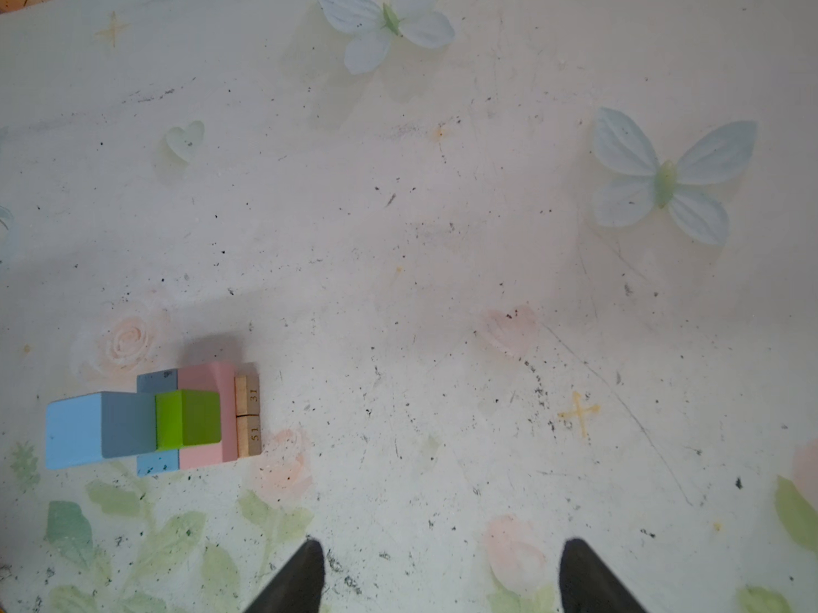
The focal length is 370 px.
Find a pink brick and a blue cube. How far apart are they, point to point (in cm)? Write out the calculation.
Pink brick: at (212, 377), depth ≈ 23.4 cm
Blue cube: at (101, 425), depth ≈ 17.3 cm
Offset in the image plane ≈ 2.2 cm
Depth offset = 23.4 − 17.3 = 6.1 cm
Total distance = √(offset in the image plane² + depth offset²) = √(2.2² + 6.1²) = 6.5 cm
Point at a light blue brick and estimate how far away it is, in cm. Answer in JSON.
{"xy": [160, 381], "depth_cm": 23.8}
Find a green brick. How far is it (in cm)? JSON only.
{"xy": [186, 409], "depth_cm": 20.4}
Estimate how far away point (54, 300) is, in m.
0.292
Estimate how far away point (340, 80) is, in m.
0.291
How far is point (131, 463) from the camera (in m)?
0.264
